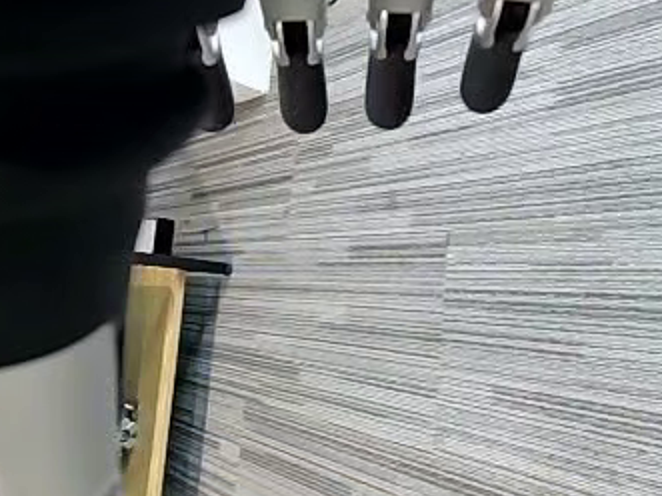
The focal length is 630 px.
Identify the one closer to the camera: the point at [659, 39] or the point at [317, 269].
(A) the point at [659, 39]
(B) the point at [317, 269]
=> (A)
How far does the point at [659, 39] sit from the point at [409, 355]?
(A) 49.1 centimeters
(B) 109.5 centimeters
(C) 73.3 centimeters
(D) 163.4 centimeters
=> (A)
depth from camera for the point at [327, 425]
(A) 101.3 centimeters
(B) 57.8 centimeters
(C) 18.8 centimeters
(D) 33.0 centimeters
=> (A)
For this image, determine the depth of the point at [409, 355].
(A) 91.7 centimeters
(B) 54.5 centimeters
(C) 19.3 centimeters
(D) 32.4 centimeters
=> (A)
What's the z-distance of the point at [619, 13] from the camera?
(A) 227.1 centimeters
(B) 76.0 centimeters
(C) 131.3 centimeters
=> (B)
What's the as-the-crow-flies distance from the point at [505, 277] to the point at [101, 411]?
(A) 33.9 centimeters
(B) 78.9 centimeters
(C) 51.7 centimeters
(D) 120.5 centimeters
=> (B)
